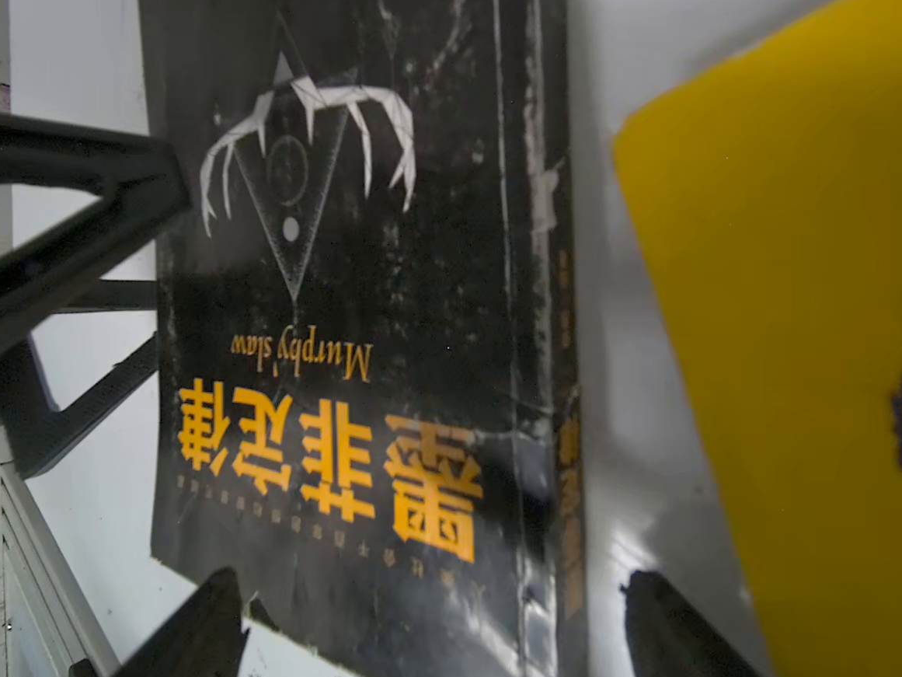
Would the book @ (353, 19) remain out ahead of the end effector after it moves 10cm forward? Yes or no? no
Which horizontal and vertical shift centers the end effector on the book @ (353, 19)? In centimetres, please. Just the number. Use signs: + is left and up. [1.8, 8.8]
